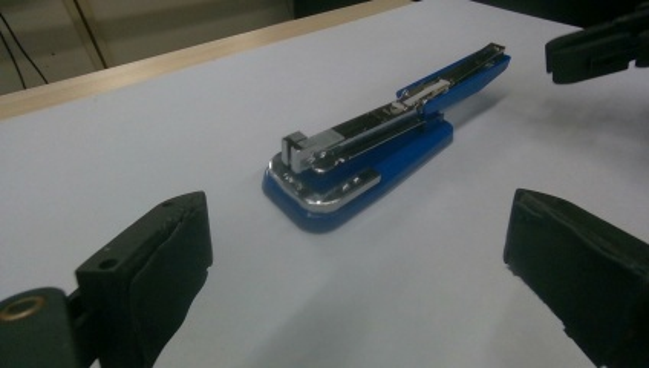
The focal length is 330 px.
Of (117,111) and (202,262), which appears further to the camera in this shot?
(117,111)

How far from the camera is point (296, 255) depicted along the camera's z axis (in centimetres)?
16.5

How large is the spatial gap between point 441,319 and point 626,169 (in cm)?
18.0

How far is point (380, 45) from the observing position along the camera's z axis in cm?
36.1

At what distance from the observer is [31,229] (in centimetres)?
17.4

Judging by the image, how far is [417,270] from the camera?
0.160 m

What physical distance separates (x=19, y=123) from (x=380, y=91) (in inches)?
10.94

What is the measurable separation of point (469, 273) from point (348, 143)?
9.0cm

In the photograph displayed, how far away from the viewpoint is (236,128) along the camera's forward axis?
0.244 meters

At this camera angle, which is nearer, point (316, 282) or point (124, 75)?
point (316, 282)

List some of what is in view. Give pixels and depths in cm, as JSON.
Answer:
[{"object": "stapler", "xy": [368, 164], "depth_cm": 19.3}]

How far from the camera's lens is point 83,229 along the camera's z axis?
174 mm

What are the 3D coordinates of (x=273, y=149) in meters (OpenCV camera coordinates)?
(-0.035, -0.024, 0.226)

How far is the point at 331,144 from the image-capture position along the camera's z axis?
0.576 feet

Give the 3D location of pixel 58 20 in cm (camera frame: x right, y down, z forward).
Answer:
(-85.3, -52.5, 105.9)

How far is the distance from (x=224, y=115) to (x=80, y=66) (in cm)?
125.0

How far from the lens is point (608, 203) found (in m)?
0.195

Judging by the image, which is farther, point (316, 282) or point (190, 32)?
point (190, 32)
